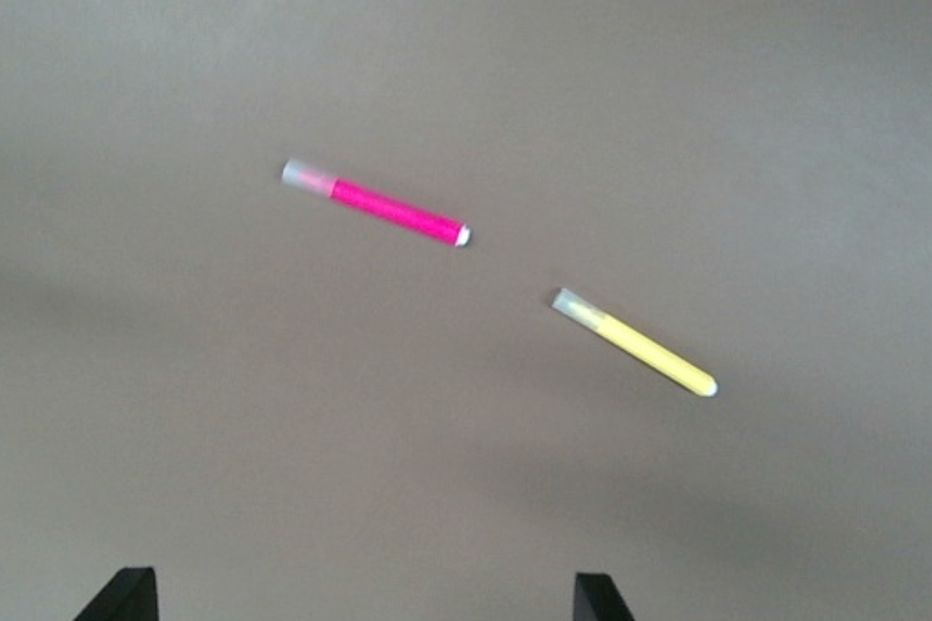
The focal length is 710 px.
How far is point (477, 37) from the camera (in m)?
0.459
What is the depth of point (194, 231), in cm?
49.9
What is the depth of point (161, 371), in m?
0.526
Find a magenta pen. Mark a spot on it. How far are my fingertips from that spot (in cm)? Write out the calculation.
Where the fingertips would meet: at (372, 590), depth ≈ 16.4 cm
Magenta pen: at (298, 174), depth ≈ 48.5 cm
Ahead = object depth − fingertip depth = 48.5 − 16.4 = 32.1 cm
Right of the fingertips ≈ -7.2 cm
Down from the fingertips ≈ -16.9 cm
Distance = √(ahead² + right² + down²) = √(32.1² + (-7.2)² + (-16.9)²) = 37.0 cm
